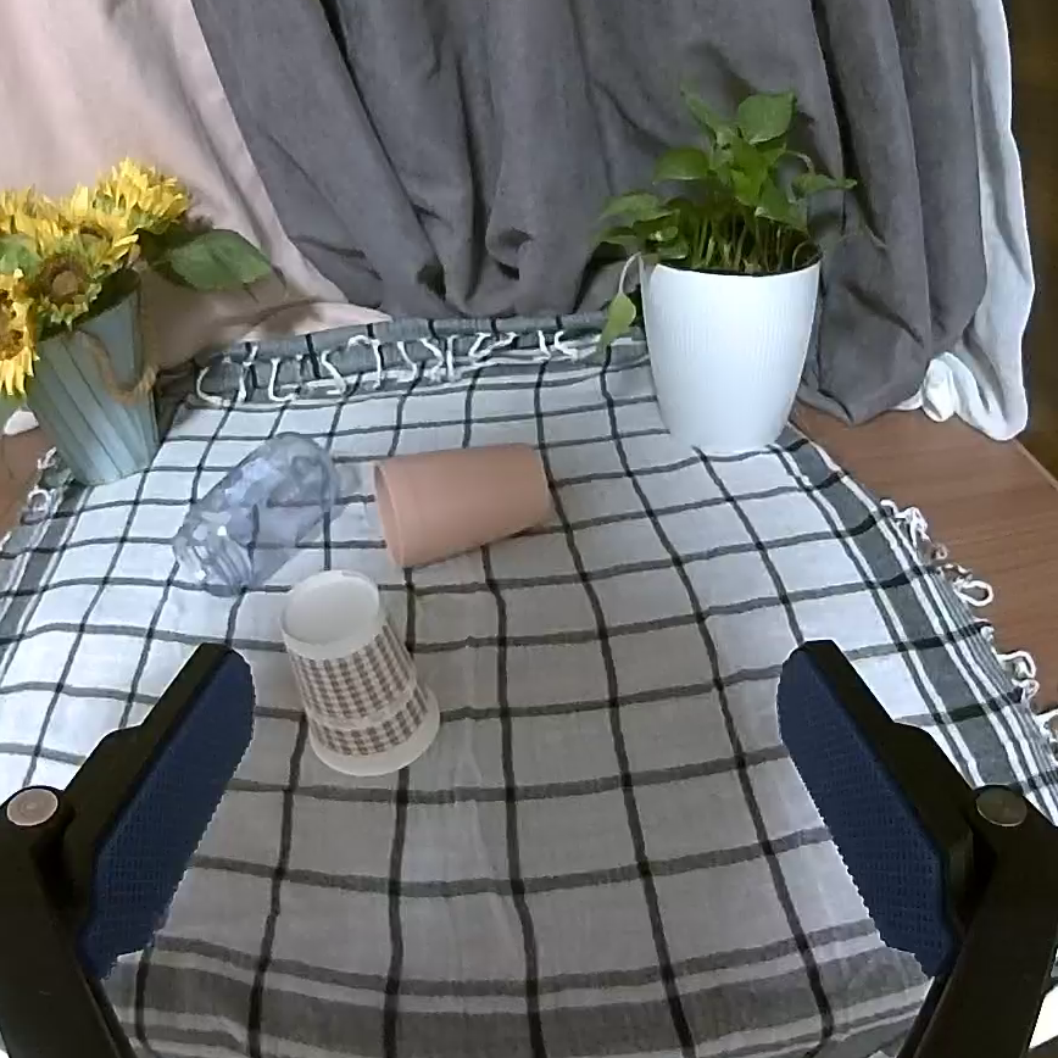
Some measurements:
* **straight-line distance the white plant pot at (724, 340) to the checked cloth at (602, 901) (centimeters):** 38.8
* **the white plant pot breadth (centimeters):** 12.3
* **the checked cloth-the checkered paper cup closer to camera:** checked cloth
